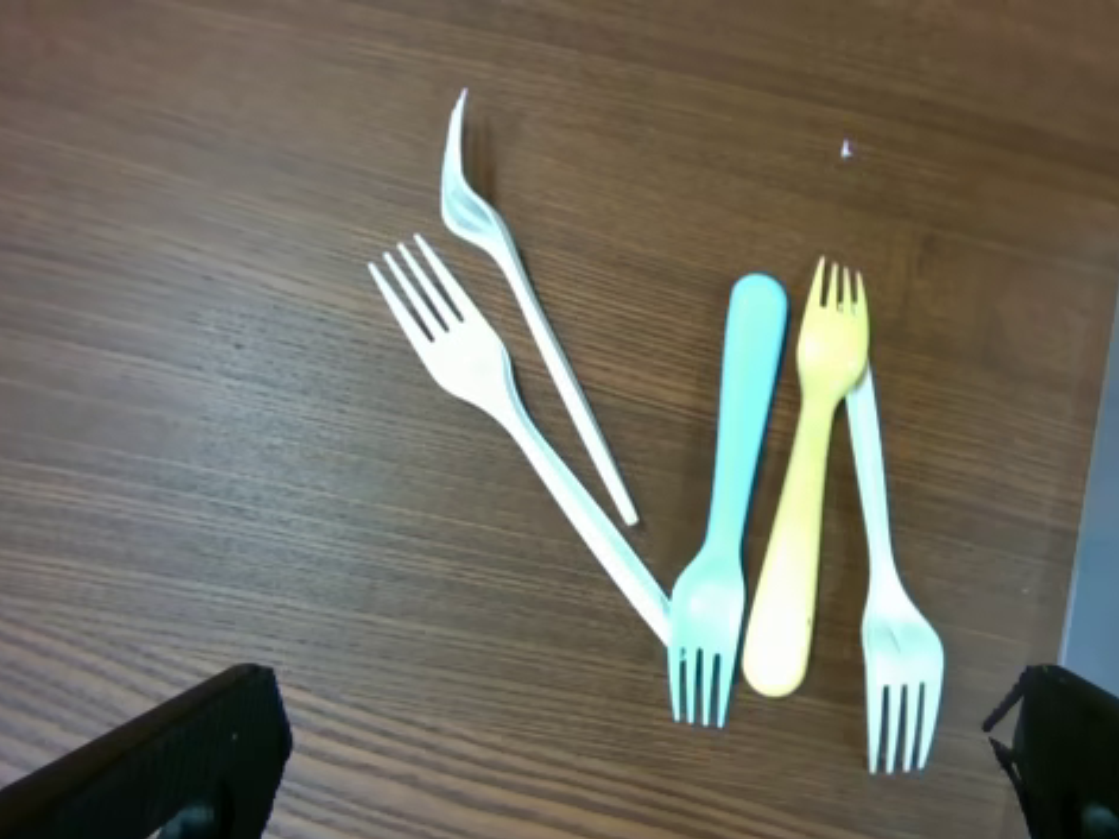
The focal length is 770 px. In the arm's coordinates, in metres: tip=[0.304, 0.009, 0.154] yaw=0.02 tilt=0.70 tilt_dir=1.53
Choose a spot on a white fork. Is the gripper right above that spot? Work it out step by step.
White fork: at (896, 678)
Where the gripper would land: (621, 649)
Gap right in the image: about 0.094 m
Gap up in the image: about -0.009 m
Image right, in the arm's axes = (cos(yaw), sin(yaw)) = (cos(0.02), sin(0.02)) = (1.000, 0.020)
Image up, in the arm's axes = (-sin(yaw), cos(yaw)) = (-0.020, 1.000)
Move = gap right * image right + gap up * image up = 0.094 * (1.000, 0.020) + (-0.009) * (-0.020, 1.000) = (0.094, -0.007) m
Goal = tip + move = (0.304, 0.009) + (0.094, -0.007) = (0.398, 0.002) m
Length of the move = sqrt(0.094^2 + (-0.007)^2) = 0.094 m
Lined up (within 0.02 m)? 0.094 >= 0.02, so no
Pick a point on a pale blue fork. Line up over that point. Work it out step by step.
Pale blue fork: at (721, 514)
Where the gripper would land: (621, 649)
Gap right in the image: about 0.034 m
Gap up in the image: about 0.045 m
Image right, in the arm's axes = (cos(yaw), sin(yaw)) = (cos(0.02), sin(0.02)) = (1.000, 0.020)
Image up, in the arm's axes = (-sin(yaw), cos(yaw)) = (-0.020, 1.000)
Move = gap right * image right + gap up * image up = 0.034 * (1.000, 0.020) + 0.045 * (-0.020, 1.000) = (0.033, 0.046) m
Goal = tip + move = (0.304, 0.009) + (0.033, 0.046) = (0.337, 0.055) m
Length of the move = sqrt(0.033^2 + 0.046^2) = 0.057 m
Lined up already (within 0.02 m)? 0.057 >= 0.02, so no
